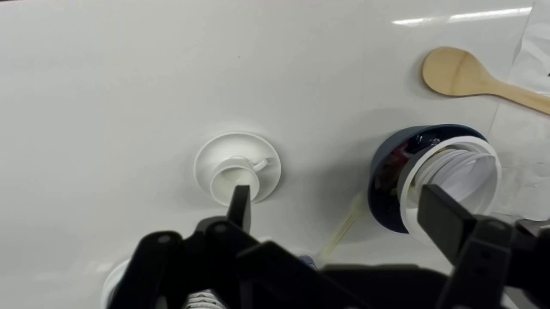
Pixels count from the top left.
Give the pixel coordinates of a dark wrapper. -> This image doesn't seem to have a dark wrapper in it.
Estimate how far from the lens the white bowl seen at column 408, row 219 is. (Unit: m) Tell me briefly. -> Maybe 0.416 meters.
What distance separates the mug from the camera? (Unit: m) Tell me briefly. -> Depth: 0.455 meters.
